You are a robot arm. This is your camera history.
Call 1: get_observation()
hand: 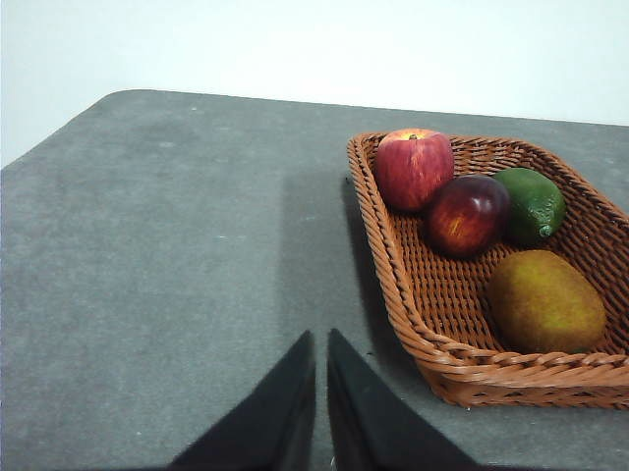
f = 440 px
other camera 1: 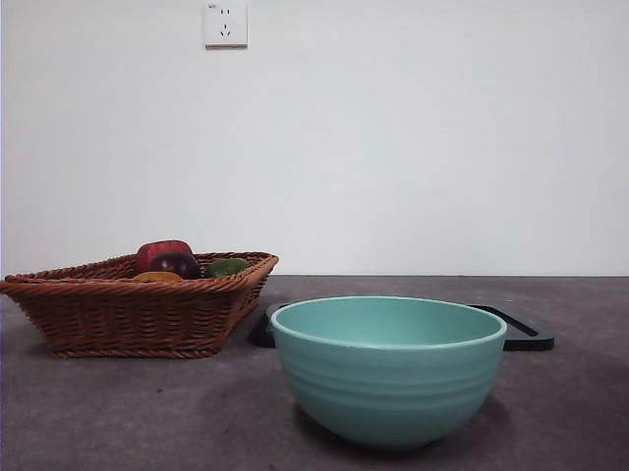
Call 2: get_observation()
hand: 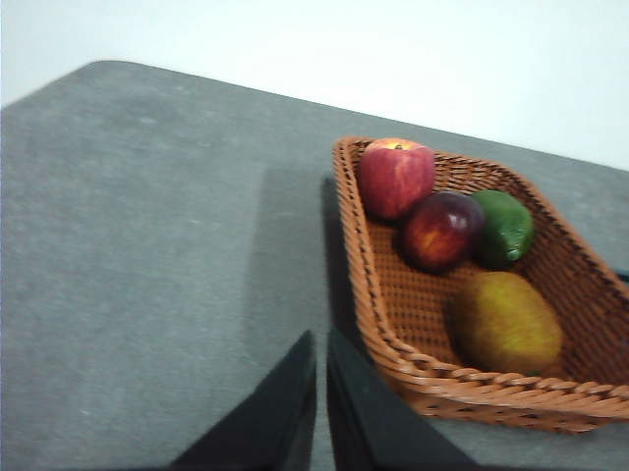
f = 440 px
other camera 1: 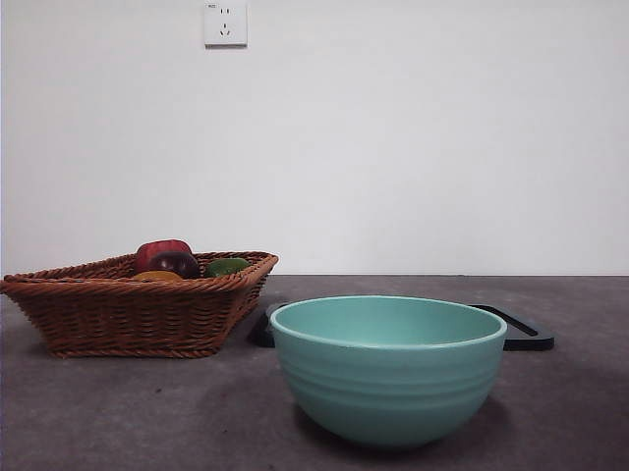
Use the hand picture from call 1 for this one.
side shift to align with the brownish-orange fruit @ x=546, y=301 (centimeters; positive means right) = 12.7
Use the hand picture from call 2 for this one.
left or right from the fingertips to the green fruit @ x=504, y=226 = right
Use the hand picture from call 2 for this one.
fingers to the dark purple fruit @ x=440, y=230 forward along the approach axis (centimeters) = 20.5
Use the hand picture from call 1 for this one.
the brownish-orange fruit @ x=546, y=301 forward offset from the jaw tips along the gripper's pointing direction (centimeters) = 12.0
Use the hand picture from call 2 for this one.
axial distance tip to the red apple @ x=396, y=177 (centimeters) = 25.7
